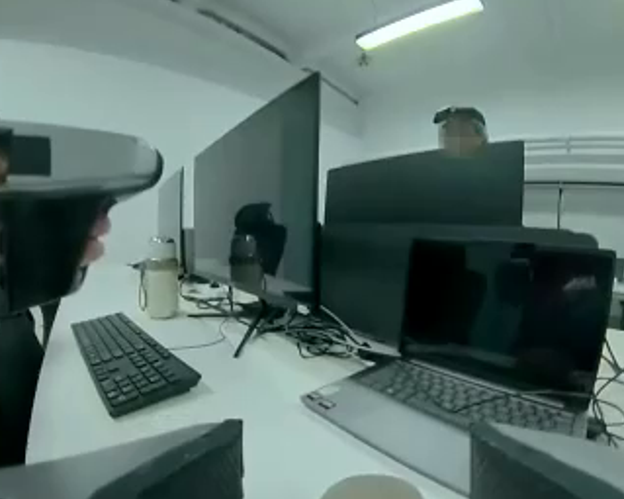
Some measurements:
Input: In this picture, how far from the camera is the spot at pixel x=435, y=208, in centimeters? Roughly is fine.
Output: I'd estimate 69 cm.
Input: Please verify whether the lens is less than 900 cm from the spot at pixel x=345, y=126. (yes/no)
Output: yes
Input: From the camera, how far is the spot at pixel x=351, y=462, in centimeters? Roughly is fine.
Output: Somewhere near 24 cm.
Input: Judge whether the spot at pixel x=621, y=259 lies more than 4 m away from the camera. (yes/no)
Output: no
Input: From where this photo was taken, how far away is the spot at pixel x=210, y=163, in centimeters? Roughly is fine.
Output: Around 77 cm.
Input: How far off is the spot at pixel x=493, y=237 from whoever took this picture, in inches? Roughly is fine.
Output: It's about 17 in away.
